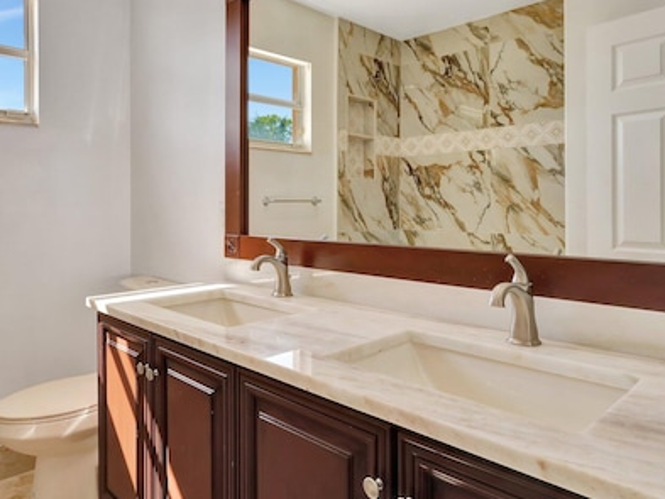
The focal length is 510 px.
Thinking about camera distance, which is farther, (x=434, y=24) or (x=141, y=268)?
(x=141, y=268)

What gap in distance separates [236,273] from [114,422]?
2.27 feet

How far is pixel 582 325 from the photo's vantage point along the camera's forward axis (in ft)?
4.06

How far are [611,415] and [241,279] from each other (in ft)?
4.53

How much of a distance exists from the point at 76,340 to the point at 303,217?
4.70 ft

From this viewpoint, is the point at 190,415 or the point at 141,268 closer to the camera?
the point at 190,415

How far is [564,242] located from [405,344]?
16.7 inches

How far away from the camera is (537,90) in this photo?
122cm

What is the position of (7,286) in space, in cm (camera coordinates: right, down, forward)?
(-148, 17, 212)

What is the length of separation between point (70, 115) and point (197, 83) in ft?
2.37

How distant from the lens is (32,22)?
84.3 inches

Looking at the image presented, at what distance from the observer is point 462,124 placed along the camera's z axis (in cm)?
135

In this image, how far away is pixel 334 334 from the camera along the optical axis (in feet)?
4.13

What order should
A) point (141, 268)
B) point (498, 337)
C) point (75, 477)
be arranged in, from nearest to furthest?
1. point (498, 337)
2. point (75, 477)
3. point (141, 268)

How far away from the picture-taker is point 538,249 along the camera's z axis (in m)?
1.26

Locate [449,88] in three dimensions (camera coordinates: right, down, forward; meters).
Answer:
(0.30, -0.43, 1.36)

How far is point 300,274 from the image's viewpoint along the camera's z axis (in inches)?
70.4

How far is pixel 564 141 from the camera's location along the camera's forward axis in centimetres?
121

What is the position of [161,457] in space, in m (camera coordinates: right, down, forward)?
(-0.49, 0.59, 1.44)

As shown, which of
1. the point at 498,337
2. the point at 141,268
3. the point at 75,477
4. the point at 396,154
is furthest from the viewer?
the point at 141,268

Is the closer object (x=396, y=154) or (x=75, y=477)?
(x=396, y=154)

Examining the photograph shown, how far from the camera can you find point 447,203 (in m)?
1.41

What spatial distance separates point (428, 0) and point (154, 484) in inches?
62.6
